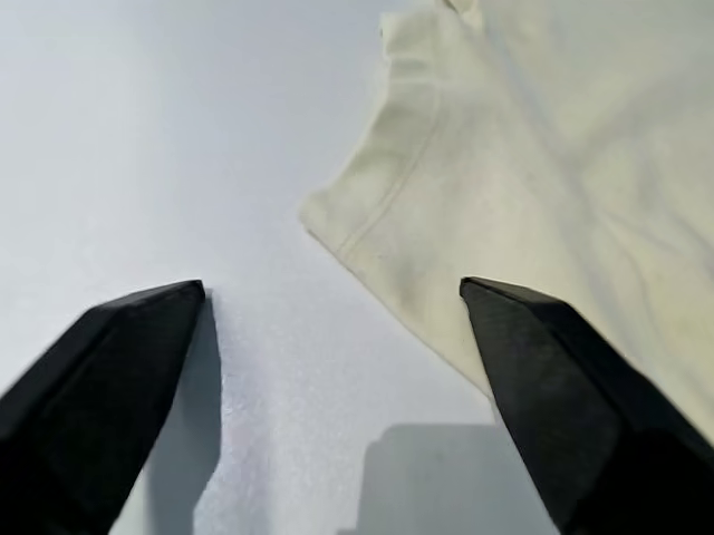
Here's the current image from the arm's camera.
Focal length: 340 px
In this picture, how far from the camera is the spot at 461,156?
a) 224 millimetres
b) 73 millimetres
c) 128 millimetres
c
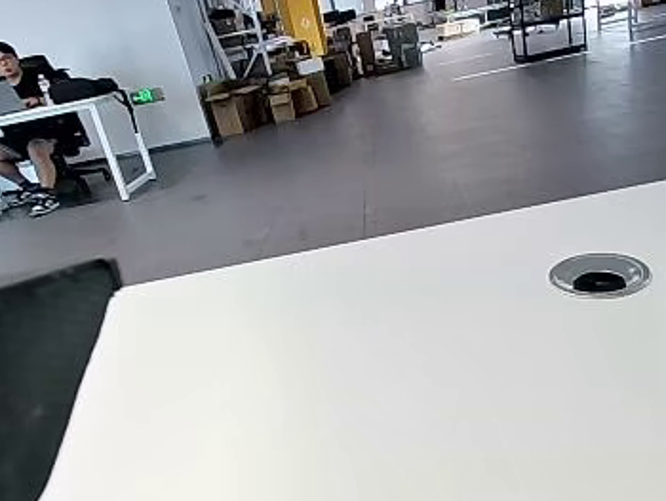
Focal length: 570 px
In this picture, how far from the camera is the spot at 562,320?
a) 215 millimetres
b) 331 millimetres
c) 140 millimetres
b
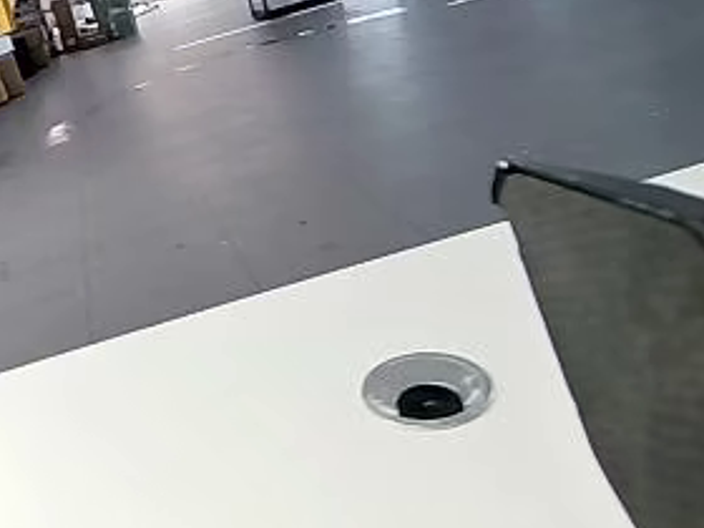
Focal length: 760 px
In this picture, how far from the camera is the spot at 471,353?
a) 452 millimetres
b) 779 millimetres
a
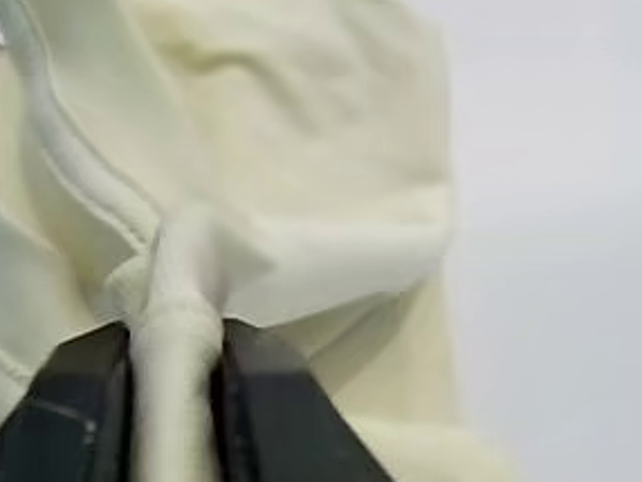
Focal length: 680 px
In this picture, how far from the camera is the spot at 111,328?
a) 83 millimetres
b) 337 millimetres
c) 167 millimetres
a
